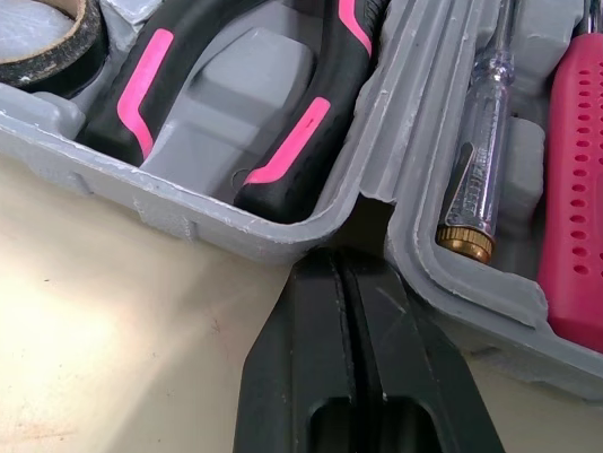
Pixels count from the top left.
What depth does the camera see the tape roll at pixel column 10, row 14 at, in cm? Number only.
10.2
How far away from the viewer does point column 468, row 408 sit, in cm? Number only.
5.7
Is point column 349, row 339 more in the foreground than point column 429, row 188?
Yes.
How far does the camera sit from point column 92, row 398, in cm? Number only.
8.7
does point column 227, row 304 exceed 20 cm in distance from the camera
No.
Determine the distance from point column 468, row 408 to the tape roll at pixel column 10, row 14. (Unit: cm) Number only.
12.5
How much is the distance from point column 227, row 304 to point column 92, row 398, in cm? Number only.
3.2
